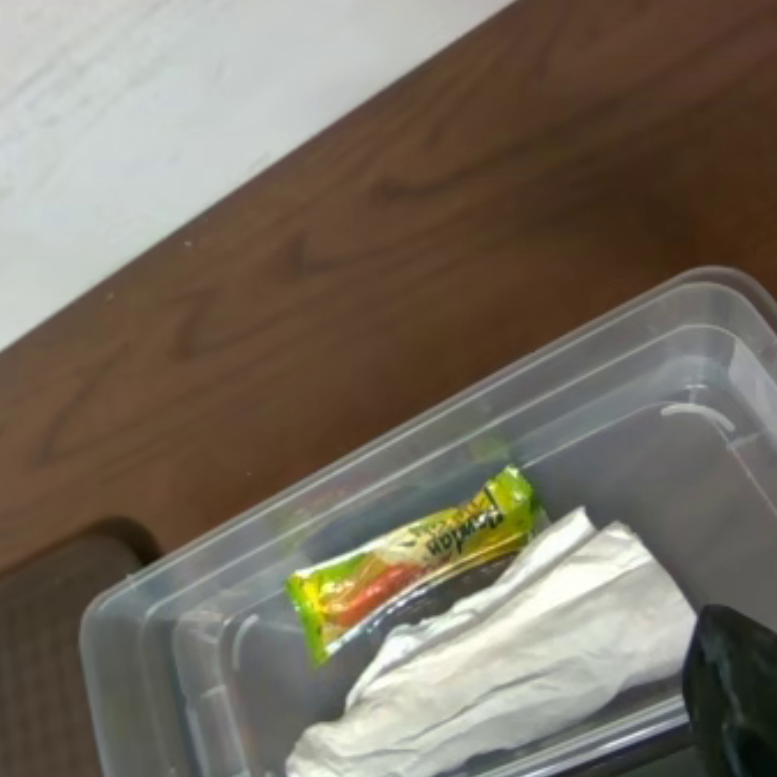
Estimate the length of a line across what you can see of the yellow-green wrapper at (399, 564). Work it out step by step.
Actual size: about 13.0 cm
Endpoints: (303, 620), (532, 489)
Size in the image = sqrt((532 - 303)^2 + (620 - 489)^2) = 264 px
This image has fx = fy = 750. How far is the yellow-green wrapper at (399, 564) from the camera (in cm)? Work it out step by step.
Distance from the camera = focal length * actual size / size in the image = 750 * 13.0 / 264 = 36.9 cm
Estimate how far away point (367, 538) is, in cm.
37.7
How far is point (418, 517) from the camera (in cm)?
37.1
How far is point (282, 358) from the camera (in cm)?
46.8
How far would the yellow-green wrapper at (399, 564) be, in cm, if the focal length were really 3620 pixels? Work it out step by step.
Distance from the camera = focal length * actual size / size in the image = 3620 * 13.0 / 264 = 178.3 cm
